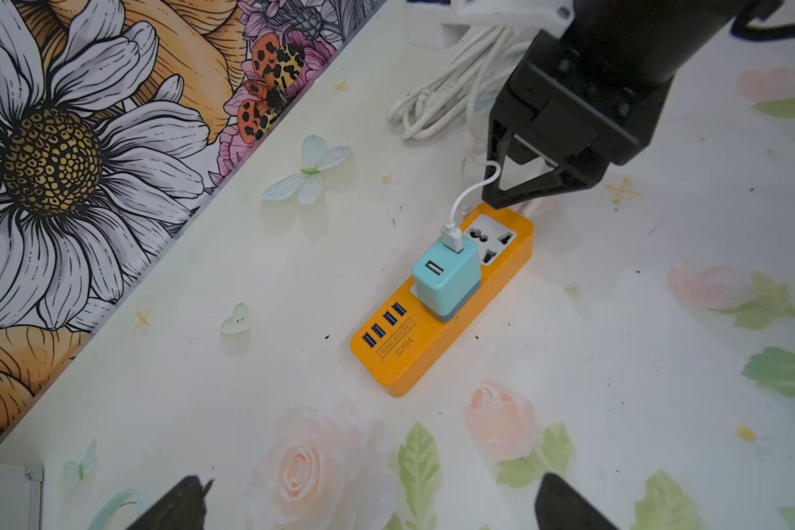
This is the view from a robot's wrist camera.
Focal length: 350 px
Looking at this photo, what's the depth of the power strip @ x=393, y=359?
A) 10 in
B) 6 in

A) 10 in

Can you confirm the jaws are lined up with the power strip @ x=393, y=359 to within 1.7 in?
A) No
B) Yes

A) No

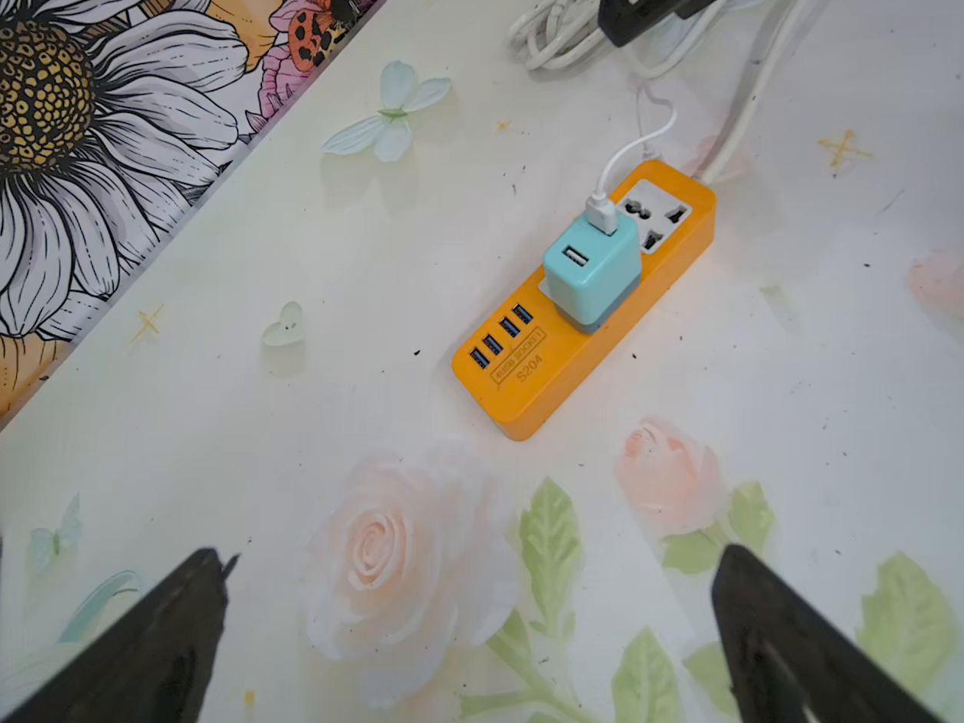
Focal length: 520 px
Looking at this photo, what's the depth of the teal plug adapter @ x=590, y=274?
A) 13 in
B) 9 in

B) 9 in

Can you confirm the jaws are lined up with the orange power strip @ x=582, y=353 to within 2 in?
A) Yes
B) No

B) No

